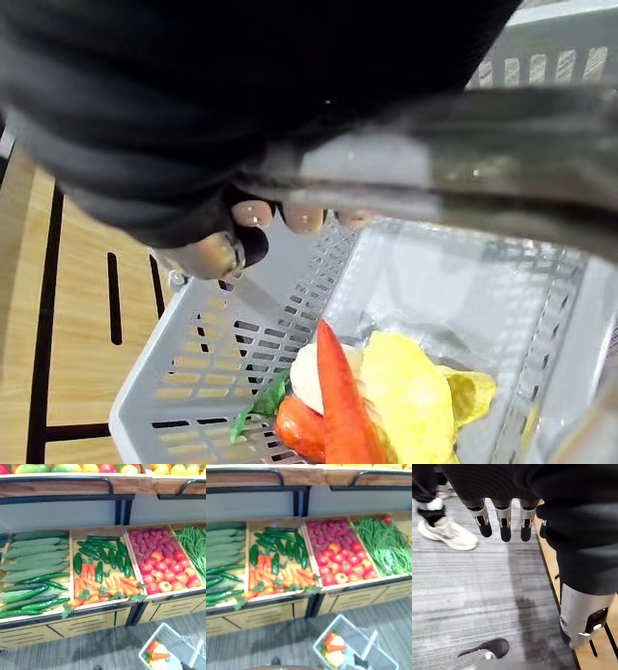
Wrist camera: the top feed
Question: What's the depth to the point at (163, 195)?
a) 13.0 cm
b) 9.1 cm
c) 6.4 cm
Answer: c) 6.4 cm

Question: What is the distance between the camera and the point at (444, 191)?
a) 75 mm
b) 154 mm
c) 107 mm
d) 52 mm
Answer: d) 52 mm

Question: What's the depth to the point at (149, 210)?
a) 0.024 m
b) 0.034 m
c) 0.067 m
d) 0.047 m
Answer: c) 0.067 m

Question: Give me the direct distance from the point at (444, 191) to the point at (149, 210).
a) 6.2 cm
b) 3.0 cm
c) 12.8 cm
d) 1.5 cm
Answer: a) 6.2 cm

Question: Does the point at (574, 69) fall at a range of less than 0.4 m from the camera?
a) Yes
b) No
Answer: a) Yes

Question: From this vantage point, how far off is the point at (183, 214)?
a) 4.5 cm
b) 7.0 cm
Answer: b) 7.0 cm

